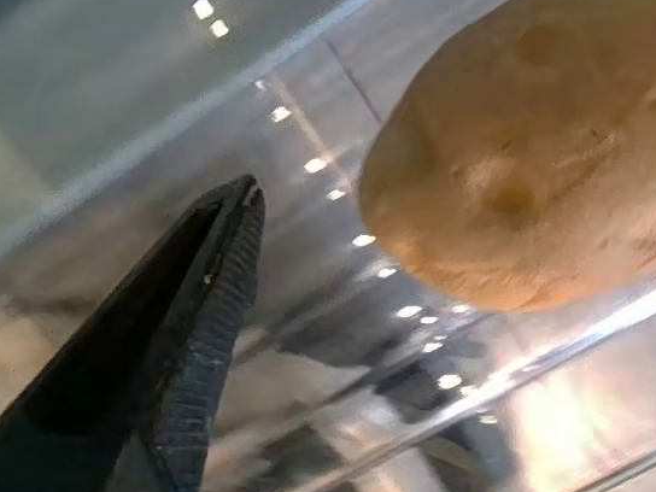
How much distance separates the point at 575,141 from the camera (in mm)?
133

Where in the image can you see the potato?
(575, 123)

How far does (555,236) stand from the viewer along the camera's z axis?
141mm

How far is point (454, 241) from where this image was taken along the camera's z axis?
0.487 ft

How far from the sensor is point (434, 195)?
14.8 cm

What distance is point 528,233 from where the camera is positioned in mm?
142
